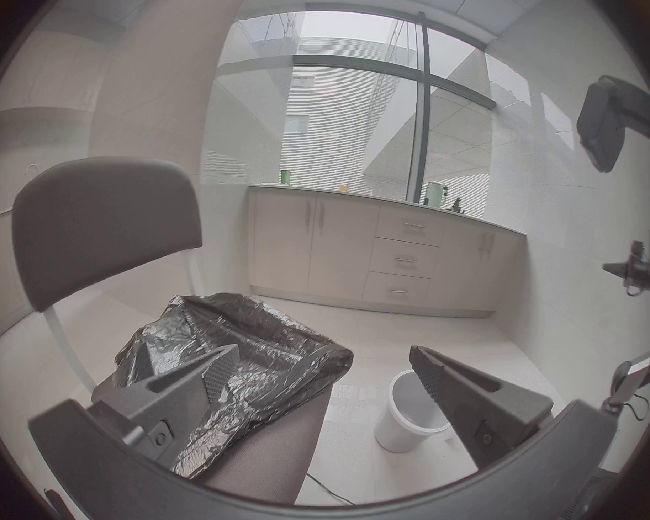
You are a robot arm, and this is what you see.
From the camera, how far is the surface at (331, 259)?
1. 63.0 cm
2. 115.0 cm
2
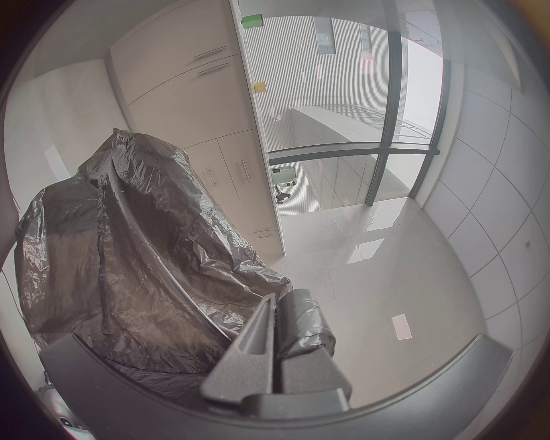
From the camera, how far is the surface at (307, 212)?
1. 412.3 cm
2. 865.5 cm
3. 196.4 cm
3
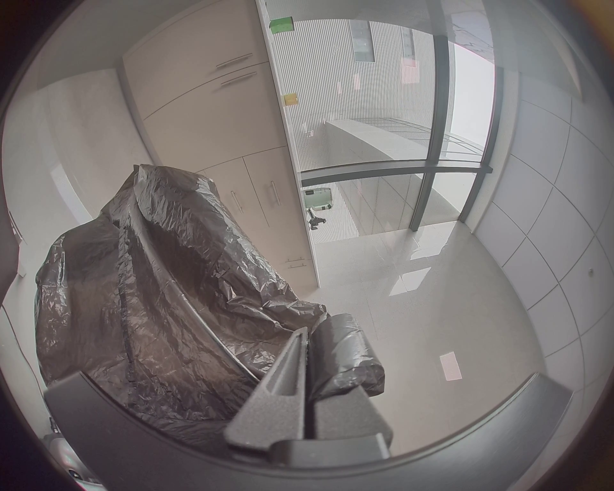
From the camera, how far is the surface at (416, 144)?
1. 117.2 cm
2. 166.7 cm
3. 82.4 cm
1
